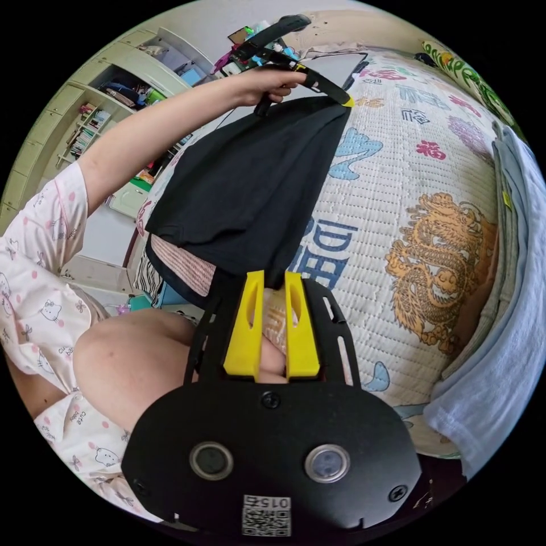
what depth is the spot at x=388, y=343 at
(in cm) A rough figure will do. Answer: Roughly 18 centimeters from the viewpoint.
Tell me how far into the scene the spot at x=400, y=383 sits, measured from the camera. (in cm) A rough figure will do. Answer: Maybe 16 centimeters.
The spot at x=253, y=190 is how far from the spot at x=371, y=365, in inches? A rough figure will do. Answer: Somewhere around 15 inches.
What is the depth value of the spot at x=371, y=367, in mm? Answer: Looks like 189 millimeters.
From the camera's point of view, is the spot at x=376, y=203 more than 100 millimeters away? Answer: yep
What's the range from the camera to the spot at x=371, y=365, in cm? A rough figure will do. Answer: Its depth is about 19 centimeters.
